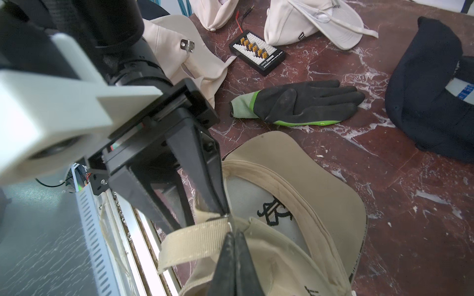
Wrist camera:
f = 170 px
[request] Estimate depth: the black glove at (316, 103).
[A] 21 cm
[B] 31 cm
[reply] [B] 31 cm
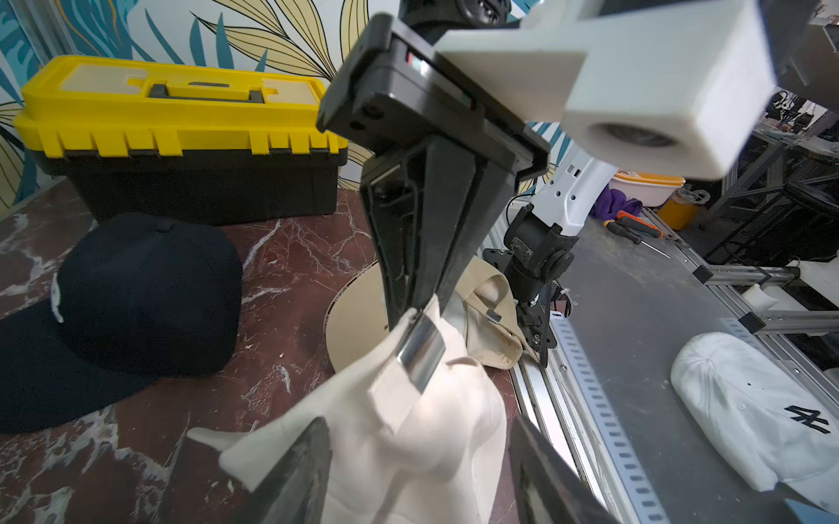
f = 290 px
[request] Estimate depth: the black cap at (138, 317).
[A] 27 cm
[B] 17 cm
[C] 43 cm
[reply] [A] 27 cm
